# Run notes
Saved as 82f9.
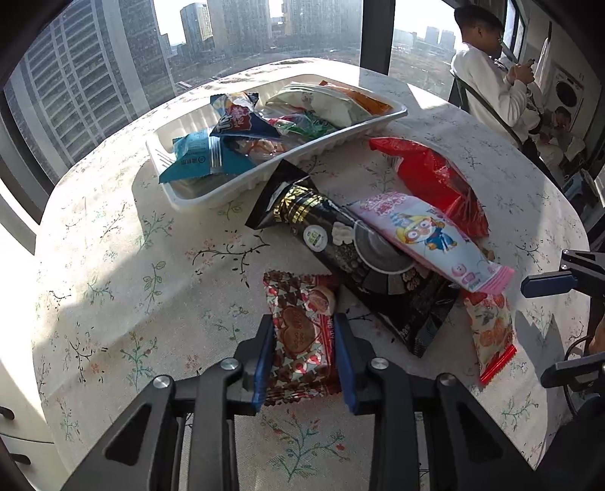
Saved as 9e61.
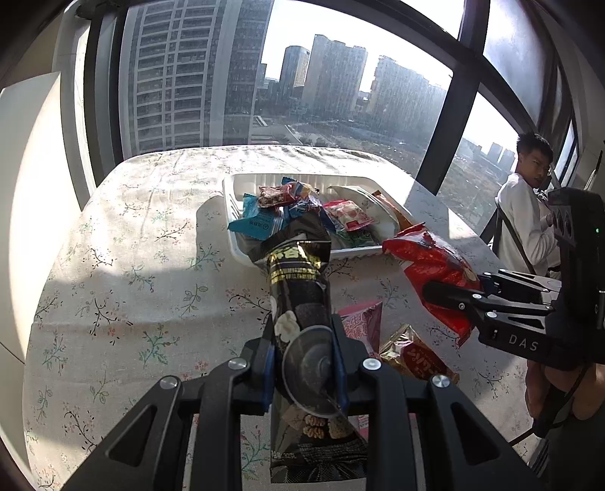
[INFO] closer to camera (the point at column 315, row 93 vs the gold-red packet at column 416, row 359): The gold-red packet at column 416, row 359
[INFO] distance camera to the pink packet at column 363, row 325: 17.6 centimeters
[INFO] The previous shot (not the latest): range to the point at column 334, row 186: 17.2 centimeters
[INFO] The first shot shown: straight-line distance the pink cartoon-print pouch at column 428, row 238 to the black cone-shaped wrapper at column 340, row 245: 4.3 centimeters
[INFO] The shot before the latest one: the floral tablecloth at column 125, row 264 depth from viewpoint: 14.4 centimeters
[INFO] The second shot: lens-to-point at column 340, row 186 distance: 33.1 centimeters
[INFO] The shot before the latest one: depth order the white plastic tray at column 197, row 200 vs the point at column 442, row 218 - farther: The white plastic tray at column 197, row 200
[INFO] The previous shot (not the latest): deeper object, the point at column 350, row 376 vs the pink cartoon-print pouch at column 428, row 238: The pink cartoon-print pouch at column 428, row 238
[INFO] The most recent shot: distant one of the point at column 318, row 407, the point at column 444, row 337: The point at column 444, row 337
